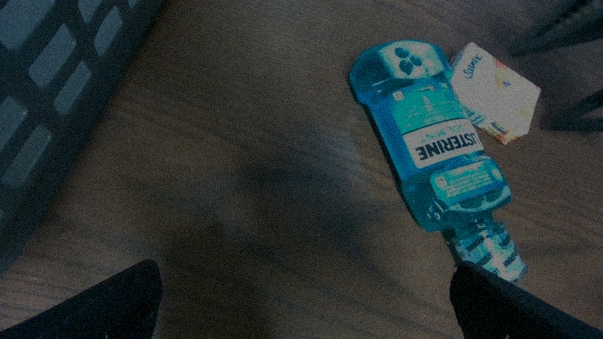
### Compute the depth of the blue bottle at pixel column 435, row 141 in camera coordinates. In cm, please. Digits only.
19.8

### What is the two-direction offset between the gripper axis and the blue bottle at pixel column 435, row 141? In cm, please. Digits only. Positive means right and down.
(8.6, -0.2)

